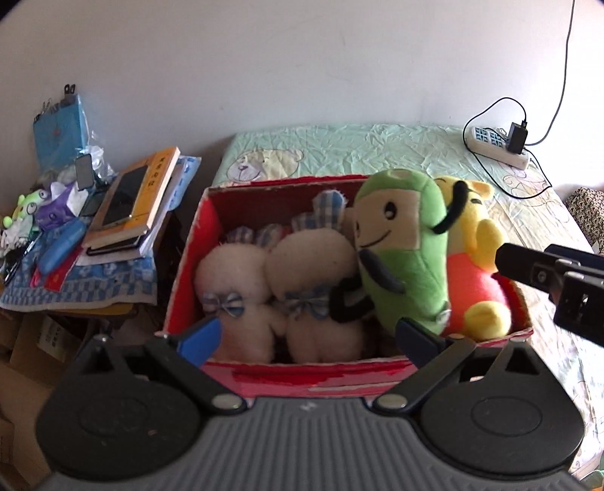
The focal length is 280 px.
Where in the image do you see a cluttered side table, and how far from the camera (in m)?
(76,291), 0.374 m

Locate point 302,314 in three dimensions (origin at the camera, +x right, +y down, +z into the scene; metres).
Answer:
(-0.006, 0.050, 0.217)

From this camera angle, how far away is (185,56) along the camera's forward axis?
18.87 inches

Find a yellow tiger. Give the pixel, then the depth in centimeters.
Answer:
(475, 279), 19.8 centimeters

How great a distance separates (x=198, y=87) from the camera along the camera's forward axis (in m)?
0.54

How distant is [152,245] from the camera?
1.399 ft

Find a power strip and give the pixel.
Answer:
(495, 145)

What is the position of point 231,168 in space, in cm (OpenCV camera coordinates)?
(-16.1, -16.7, 54.1)

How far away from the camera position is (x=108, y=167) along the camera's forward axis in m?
0.61

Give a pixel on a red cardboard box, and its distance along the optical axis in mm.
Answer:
[264,377], 171 mm

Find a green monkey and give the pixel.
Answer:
(404, 246)

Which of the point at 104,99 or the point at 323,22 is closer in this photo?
the point at 323,22

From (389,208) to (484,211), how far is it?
0.10 meters

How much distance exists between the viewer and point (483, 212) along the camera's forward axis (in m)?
0.21

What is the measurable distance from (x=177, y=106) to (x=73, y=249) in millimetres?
417

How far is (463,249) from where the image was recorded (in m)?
0.21

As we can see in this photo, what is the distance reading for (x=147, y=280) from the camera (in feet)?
1.27

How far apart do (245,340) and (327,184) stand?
0.17 meters

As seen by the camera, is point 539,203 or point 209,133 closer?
point 539,203

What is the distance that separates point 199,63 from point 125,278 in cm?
48.7

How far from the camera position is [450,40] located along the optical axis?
45.3 cm

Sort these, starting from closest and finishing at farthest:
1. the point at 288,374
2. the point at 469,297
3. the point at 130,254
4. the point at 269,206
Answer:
the point at 288,374
the point at 469,297
the point at 269,206
the point at 130,254
